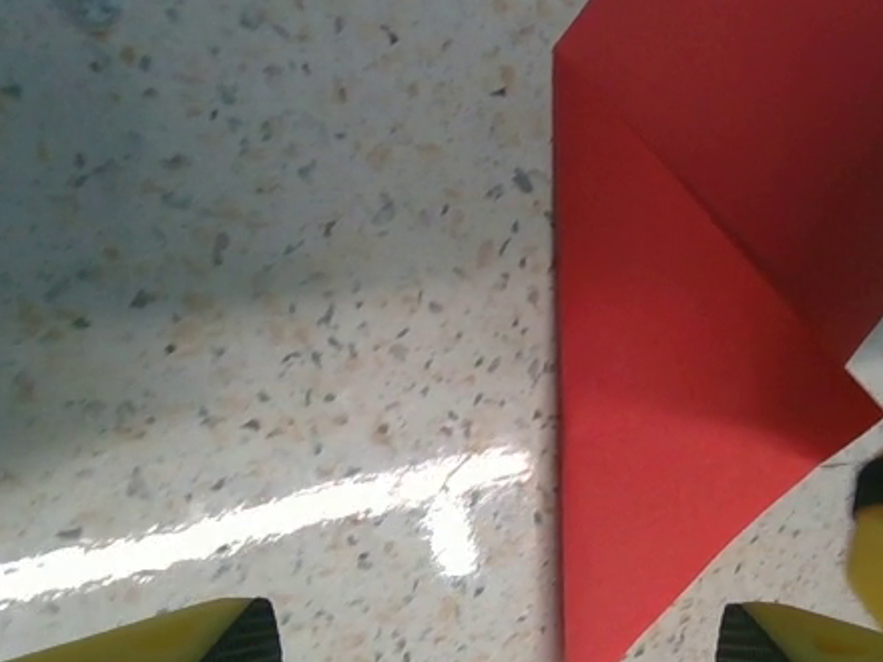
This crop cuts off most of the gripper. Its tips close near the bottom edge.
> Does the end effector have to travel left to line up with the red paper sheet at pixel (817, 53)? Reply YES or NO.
NO.
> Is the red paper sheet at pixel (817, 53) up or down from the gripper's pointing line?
Up.
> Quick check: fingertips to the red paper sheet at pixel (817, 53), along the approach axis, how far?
4 inches.
